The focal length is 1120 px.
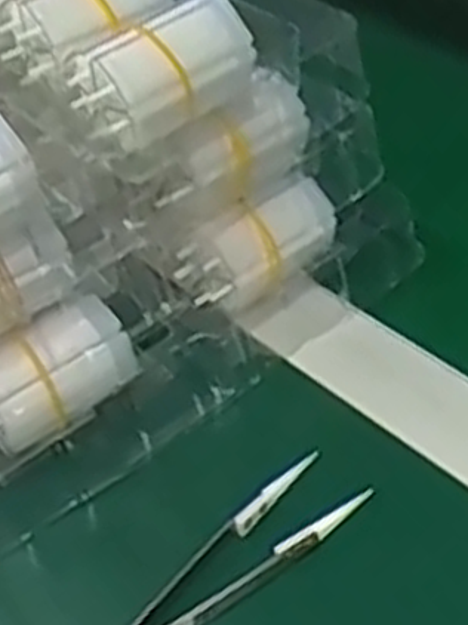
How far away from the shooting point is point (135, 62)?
389mm

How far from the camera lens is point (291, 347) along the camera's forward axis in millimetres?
448

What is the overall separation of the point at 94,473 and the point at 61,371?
0.039 meters

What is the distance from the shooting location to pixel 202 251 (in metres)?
0.441

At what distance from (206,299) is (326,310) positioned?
0.048 m

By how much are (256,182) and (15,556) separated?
6.52 inches

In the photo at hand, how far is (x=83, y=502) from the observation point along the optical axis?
0.397 metres

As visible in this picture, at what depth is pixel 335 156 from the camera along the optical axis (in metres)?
0.433

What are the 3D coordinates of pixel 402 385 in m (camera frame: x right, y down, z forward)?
(0.064, 0.028, 0.423)

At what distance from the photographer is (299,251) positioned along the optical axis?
17.97 inches

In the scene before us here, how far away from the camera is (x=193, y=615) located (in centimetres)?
34.7

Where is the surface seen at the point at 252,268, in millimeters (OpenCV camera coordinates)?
(8, -17, 443)

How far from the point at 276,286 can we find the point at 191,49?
108 millimetres

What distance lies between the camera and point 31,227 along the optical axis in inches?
14.83

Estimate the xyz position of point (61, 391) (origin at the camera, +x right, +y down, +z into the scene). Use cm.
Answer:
(-6.2, 2.9, 40.9)

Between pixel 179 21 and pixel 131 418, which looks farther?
pixel 131 418

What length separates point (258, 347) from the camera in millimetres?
443

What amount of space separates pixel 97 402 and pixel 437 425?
12.6cm

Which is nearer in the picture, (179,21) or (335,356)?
(179,21)

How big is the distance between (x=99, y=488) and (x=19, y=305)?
0.070 metres

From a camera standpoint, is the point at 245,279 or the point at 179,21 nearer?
the point at 179,21
